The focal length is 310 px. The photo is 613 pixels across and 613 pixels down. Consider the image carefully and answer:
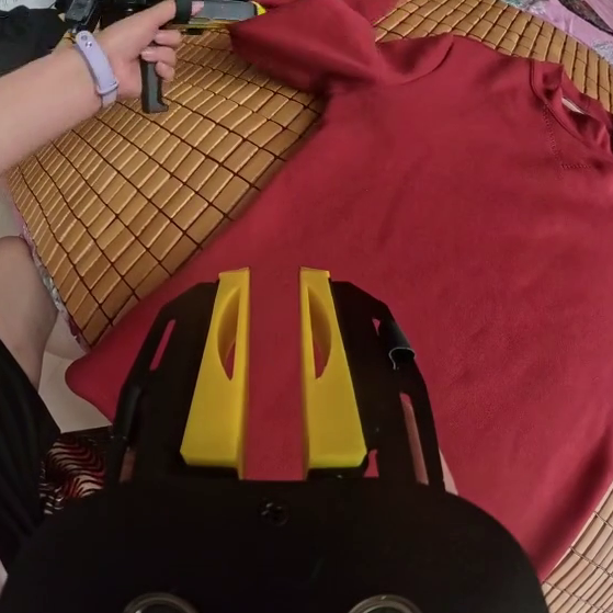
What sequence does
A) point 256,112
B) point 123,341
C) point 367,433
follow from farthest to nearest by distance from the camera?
1. point 256,112
2. point 123,341
3. point 367,433

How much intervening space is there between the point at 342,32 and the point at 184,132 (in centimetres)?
20.9

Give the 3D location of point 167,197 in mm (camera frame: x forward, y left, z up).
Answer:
(281, 143, 111)

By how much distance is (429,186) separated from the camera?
9.83 inches

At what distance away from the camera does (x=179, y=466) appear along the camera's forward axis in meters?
0.058

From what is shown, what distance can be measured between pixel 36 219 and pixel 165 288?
27.8 cm

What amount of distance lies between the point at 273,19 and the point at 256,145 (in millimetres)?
147

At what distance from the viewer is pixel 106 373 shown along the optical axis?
231 millimetres

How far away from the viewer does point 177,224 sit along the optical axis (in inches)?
10.73

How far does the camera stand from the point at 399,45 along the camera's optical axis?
27.9cm

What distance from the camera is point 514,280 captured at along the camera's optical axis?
0.227 metres

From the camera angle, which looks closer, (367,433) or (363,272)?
(367,433)

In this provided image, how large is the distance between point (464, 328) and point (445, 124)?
201mm

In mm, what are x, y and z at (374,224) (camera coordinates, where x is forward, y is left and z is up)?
(246, -57, 67)

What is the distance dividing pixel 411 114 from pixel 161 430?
326 millimetres

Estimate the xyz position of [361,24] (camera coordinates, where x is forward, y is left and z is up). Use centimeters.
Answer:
(23.4, -6.7, 29.1)

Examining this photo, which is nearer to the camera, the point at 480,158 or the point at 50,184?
the point at 480,158

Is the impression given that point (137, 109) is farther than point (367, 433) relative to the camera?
Yes

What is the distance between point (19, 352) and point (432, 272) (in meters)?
0.466

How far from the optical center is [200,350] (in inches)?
3.20

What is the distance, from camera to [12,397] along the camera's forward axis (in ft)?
0.796

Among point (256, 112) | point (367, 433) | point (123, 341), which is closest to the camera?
point (367, 433)

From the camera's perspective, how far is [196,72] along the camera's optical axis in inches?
12.75
